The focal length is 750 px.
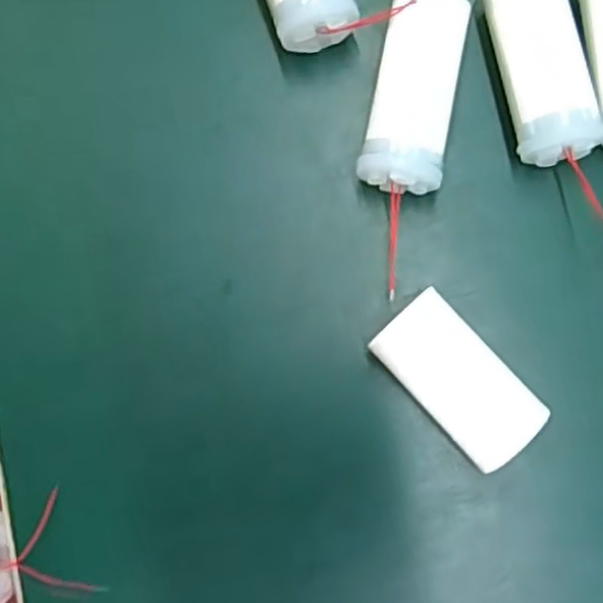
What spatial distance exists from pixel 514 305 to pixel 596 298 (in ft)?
0.069

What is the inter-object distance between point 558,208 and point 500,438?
2.46 inches

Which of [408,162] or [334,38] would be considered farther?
[334,38]

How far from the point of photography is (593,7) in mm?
189

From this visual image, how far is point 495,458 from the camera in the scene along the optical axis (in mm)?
167

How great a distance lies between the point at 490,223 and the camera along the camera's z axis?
188 millimetres

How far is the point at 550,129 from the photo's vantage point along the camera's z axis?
0.170 m

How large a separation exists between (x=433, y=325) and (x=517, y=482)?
0.148 feet

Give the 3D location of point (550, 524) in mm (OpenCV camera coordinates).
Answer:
(60, 53, 179)

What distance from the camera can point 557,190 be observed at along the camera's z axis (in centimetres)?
18.8

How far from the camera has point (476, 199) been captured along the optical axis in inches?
7.47

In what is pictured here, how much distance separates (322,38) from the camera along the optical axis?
0.624 ft

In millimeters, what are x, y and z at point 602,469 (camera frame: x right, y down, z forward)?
(73, 41, 179)

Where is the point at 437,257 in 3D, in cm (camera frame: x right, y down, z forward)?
(3.5, -1.1, 18.7)

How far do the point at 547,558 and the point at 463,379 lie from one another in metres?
0.049

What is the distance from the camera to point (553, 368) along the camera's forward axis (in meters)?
0.181

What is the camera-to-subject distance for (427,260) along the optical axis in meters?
0.187

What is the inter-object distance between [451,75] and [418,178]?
0.029 m
